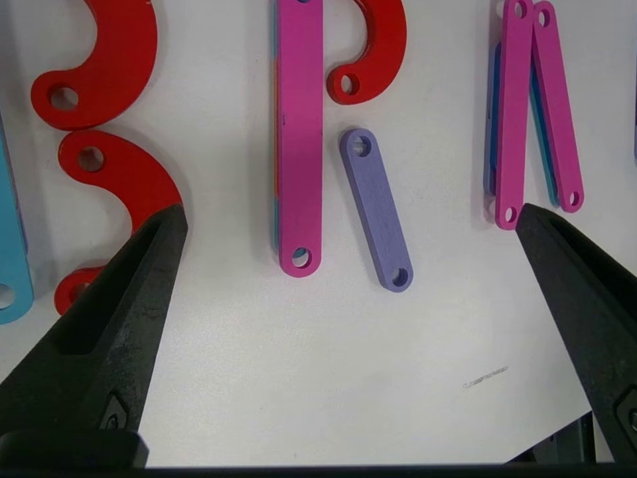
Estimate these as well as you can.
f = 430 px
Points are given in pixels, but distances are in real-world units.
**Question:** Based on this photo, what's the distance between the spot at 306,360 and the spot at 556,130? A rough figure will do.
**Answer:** 202 mm

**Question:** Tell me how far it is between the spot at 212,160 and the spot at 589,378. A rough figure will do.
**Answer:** 151 mm

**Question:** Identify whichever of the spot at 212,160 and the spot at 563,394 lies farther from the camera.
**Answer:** the spot at 563,394

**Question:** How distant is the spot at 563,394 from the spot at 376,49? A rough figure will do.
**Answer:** 281 mm

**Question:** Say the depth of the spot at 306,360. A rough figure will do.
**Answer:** 215 mm

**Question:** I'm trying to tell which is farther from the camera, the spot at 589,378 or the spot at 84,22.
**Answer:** the spot at 84,22

